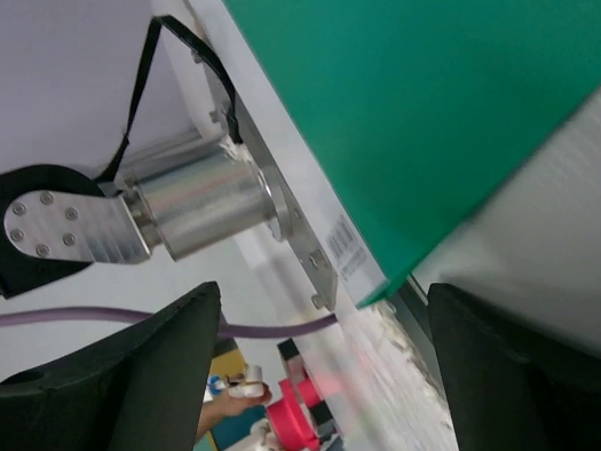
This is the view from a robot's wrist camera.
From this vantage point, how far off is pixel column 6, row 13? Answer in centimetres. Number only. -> 43.0
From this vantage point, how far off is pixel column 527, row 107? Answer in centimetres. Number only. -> 7.8
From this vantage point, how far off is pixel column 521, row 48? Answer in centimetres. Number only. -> 7.4
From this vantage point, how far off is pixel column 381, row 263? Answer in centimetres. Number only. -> 15.7
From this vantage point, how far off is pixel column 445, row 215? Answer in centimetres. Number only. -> 11.5
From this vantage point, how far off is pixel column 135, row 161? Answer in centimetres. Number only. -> 61.3
